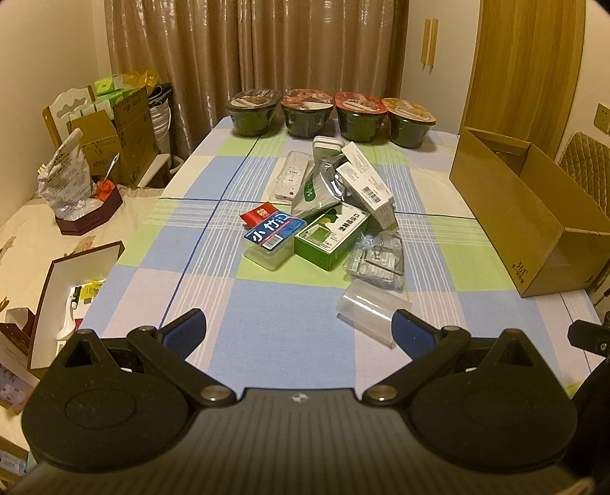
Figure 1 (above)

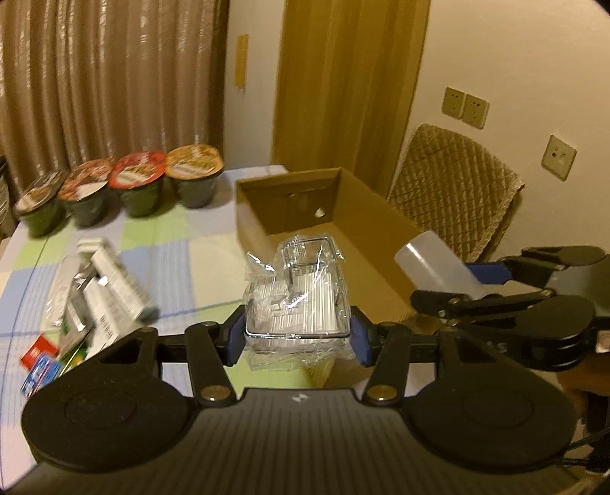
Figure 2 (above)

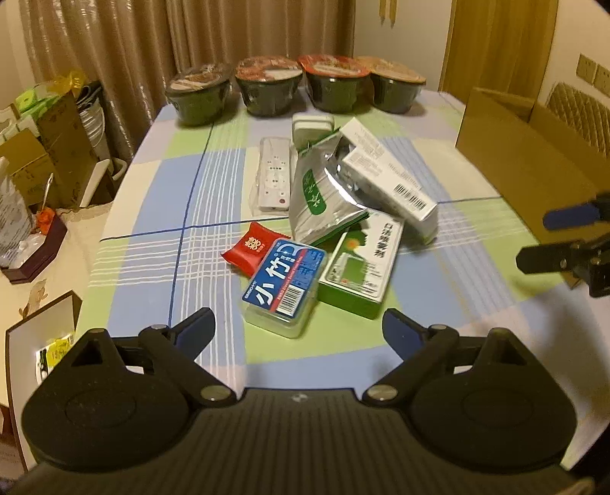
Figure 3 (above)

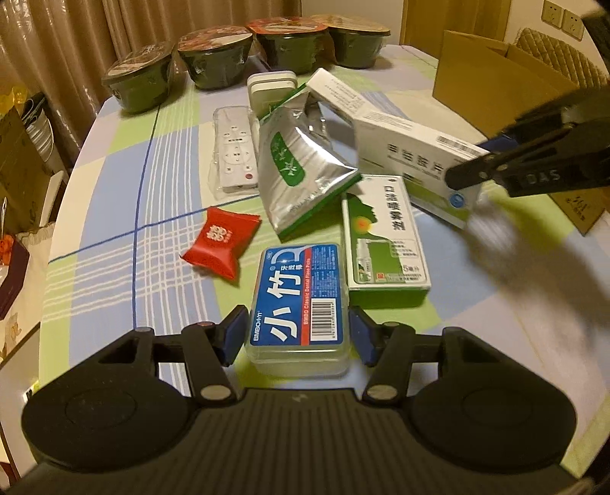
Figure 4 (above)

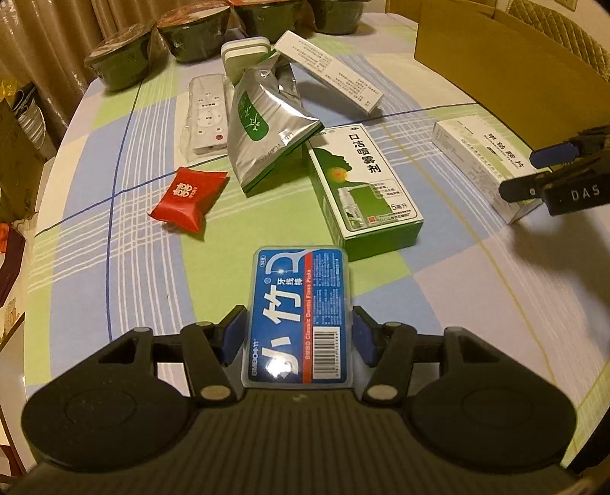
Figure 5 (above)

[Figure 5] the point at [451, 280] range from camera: 18.0 centimetres.
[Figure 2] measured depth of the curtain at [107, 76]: 99.2 centimetres.
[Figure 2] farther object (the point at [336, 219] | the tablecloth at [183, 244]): The point at [336, 219].
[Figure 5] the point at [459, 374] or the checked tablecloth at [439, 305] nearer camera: The point at [459, 374].
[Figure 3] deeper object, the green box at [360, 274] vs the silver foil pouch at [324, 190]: The silver foil pouch.
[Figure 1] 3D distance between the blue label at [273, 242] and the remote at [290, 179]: 18.6 centimetres.
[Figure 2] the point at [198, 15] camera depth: 100.3 centimetres.
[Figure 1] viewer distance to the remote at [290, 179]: 50.4 centimetres.
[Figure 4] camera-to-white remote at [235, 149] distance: 28.8 centimetres.
